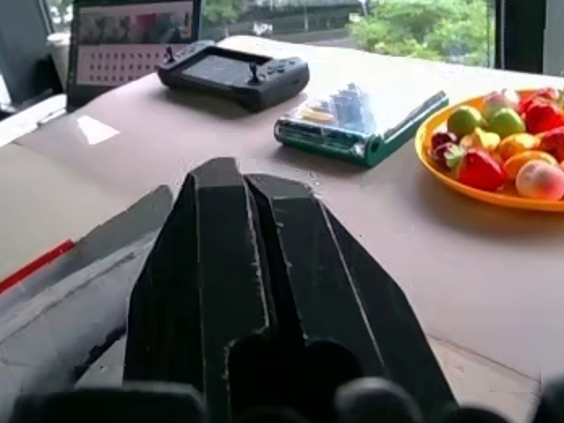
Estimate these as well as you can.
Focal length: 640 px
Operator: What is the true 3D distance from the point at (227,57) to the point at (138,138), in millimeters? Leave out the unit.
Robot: 193
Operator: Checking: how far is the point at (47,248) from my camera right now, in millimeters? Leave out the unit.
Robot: 558
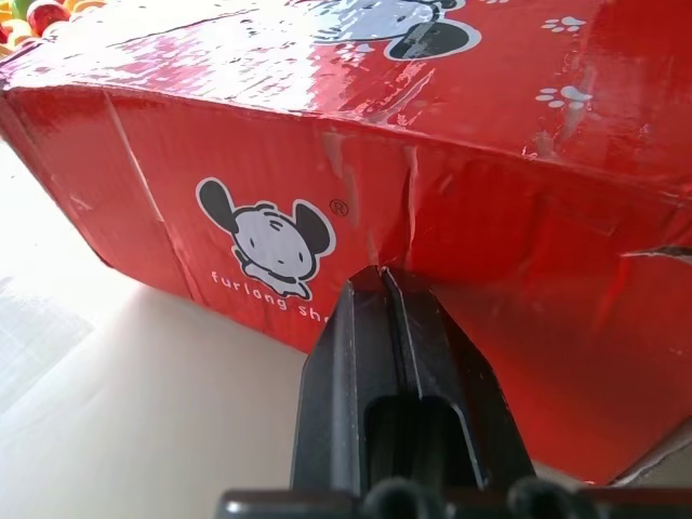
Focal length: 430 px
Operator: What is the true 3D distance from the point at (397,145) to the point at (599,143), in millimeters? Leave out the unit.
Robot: 33
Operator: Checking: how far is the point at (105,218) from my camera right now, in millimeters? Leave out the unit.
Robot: 150
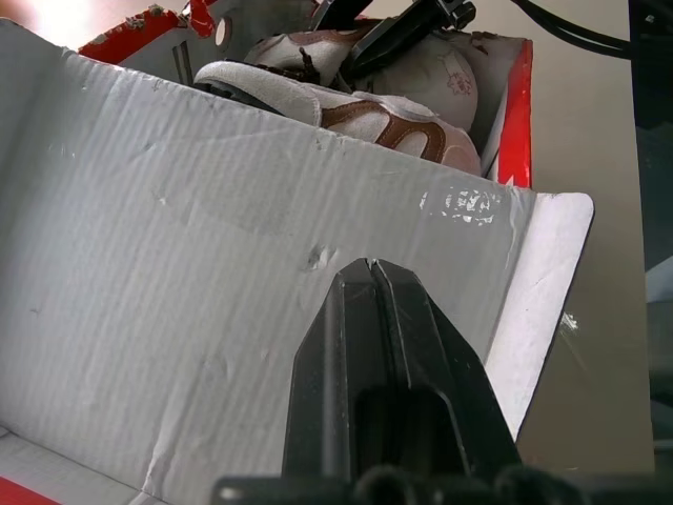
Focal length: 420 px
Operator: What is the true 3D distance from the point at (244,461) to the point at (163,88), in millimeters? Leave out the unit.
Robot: 124
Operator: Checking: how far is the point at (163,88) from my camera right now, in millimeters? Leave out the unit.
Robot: 141
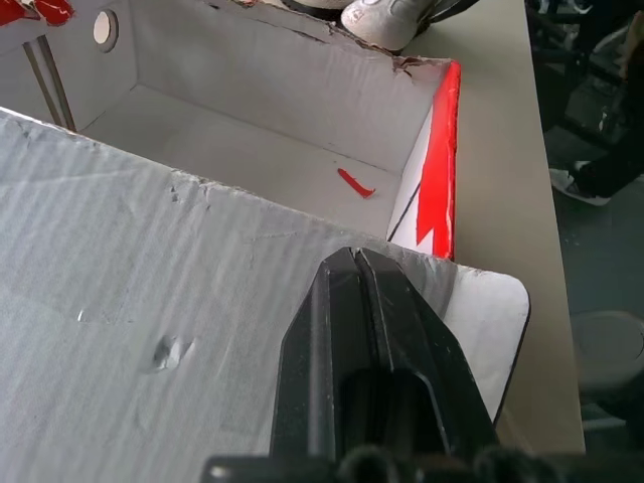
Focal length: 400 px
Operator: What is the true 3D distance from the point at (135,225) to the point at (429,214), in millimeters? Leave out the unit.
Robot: 83
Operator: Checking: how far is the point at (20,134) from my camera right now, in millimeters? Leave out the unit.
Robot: 104
